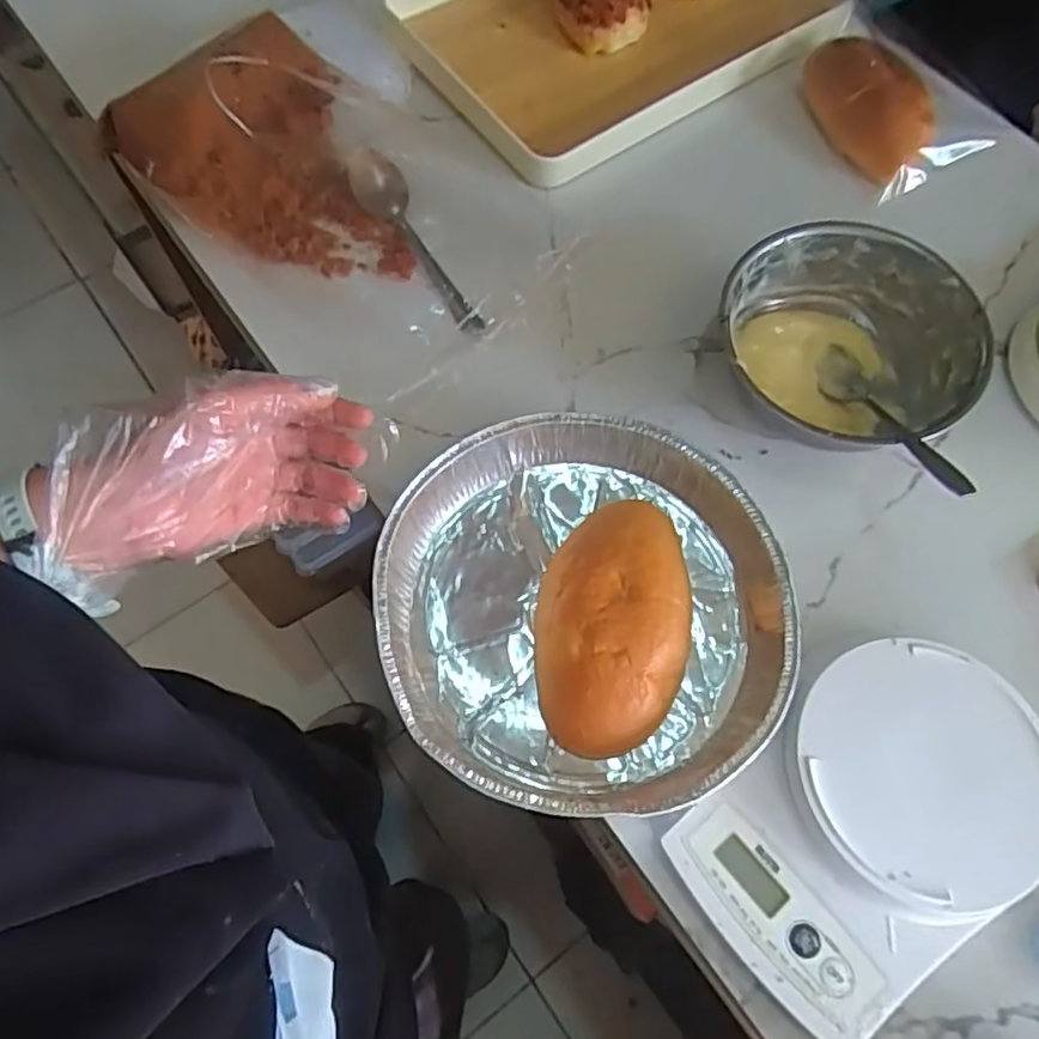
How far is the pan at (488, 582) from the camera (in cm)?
40.7
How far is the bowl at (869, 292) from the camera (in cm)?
47.0
